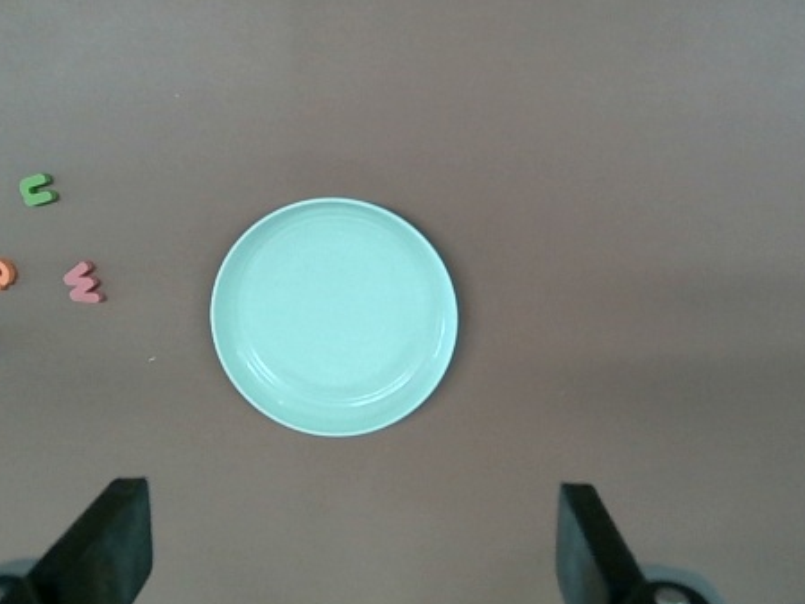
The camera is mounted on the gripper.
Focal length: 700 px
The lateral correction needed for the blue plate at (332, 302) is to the left.
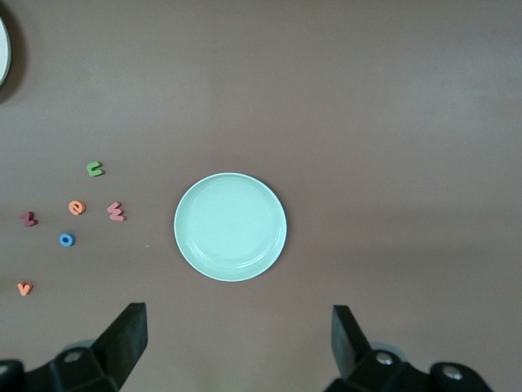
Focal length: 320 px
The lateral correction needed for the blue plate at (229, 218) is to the left.
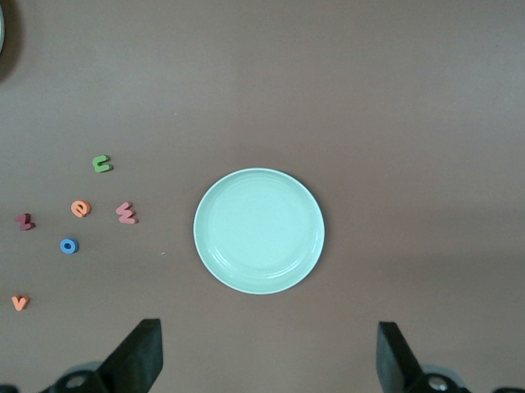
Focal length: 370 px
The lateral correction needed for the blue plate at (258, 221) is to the left.
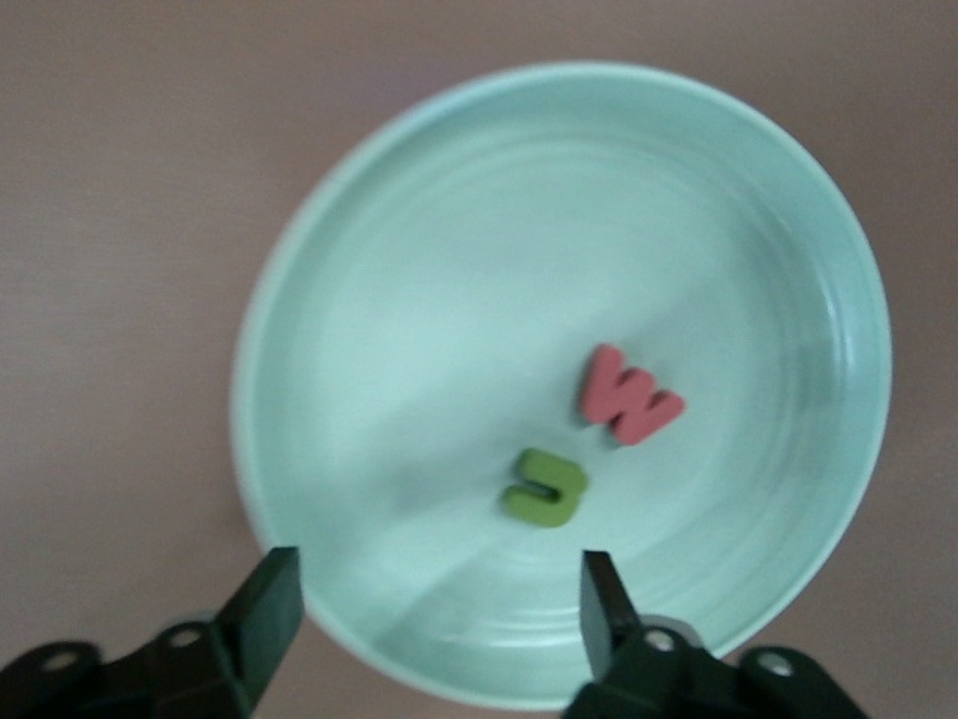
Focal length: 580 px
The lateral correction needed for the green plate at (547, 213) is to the right.
